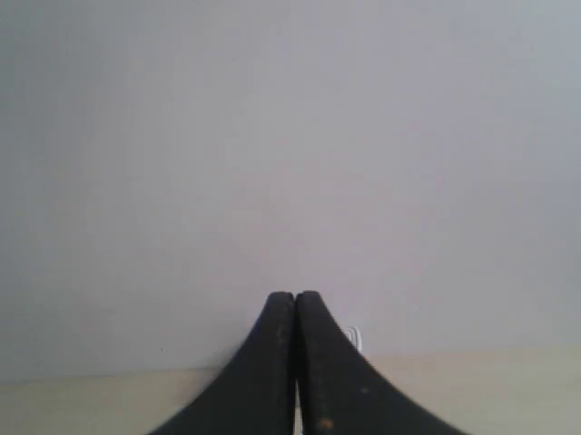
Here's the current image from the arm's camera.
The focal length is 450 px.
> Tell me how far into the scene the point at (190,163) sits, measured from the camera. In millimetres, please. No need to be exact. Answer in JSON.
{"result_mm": 694}
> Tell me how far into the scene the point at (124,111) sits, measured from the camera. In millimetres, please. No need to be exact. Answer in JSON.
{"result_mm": 688}
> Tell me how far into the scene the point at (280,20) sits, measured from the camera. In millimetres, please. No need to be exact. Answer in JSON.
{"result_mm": 634}
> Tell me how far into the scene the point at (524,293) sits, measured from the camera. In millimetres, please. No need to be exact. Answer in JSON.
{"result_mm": 678}
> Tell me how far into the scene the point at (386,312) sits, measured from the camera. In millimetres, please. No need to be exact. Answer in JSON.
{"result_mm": 709}
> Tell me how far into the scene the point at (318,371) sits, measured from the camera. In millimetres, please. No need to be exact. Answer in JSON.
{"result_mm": 79}
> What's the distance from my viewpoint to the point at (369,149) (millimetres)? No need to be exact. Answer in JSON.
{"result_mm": 658}
